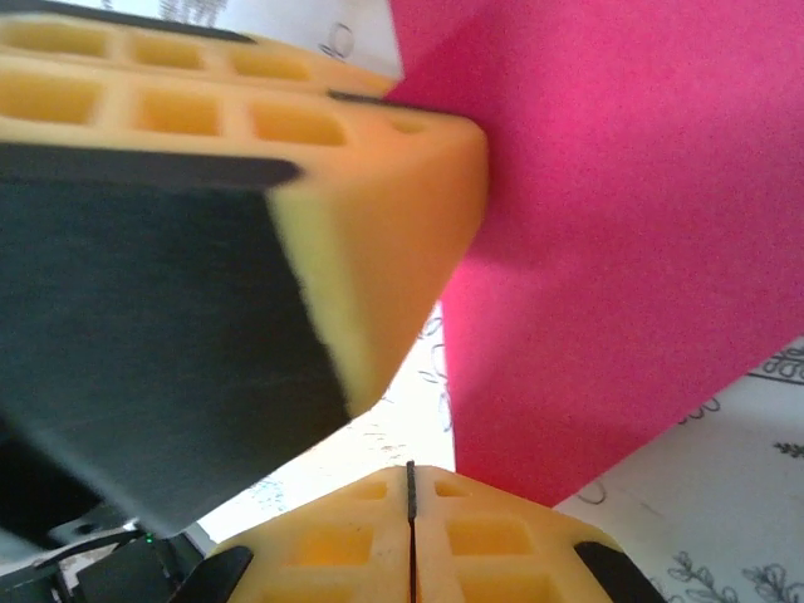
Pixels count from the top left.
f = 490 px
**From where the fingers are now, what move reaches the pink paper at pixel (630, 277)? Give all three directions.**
2.7 cm to the right, 4.8 cm up and 1.2 cm back, gripper frame.

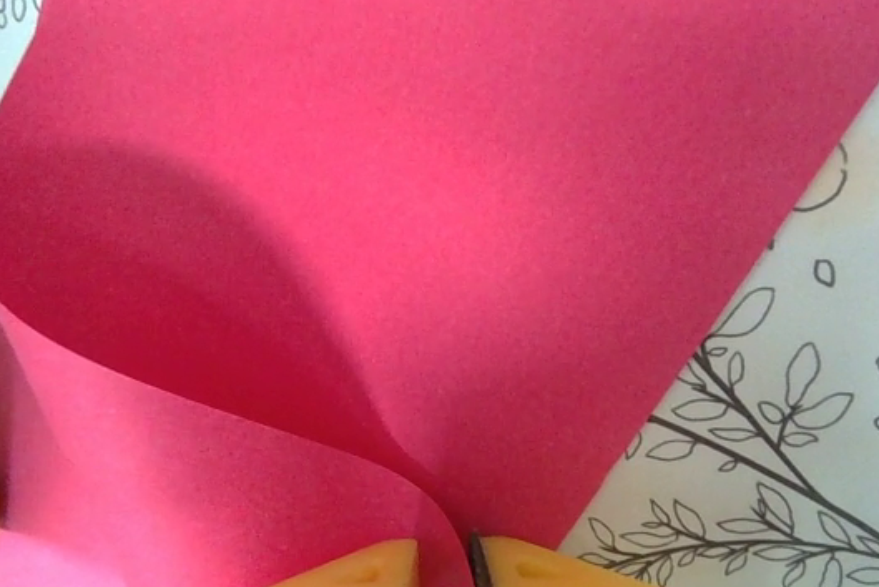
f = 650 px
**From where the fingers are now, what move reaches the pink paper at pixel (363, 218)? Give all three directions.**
1.1 cm to the left, 4.8 cm up and 1.2 cm forward, gripper frame.

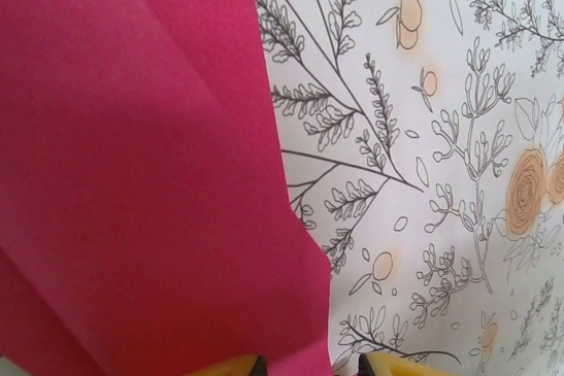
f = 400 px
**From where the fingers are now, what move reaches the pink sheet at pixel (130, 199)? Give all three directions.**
3.0 cm to the left, 4.7 cm up and 0.9 cm back, gripper frame.

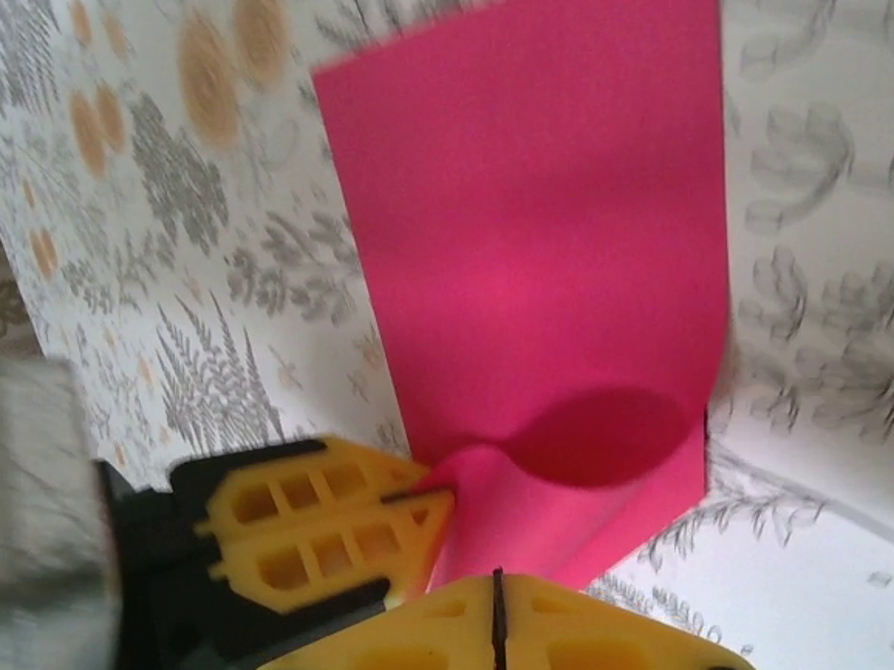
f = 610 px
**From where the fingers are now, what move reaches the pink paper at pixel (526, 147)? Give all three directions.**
0.6 cm to the right, 6.1 cm up and 5.8 cm forward, gripper frame.

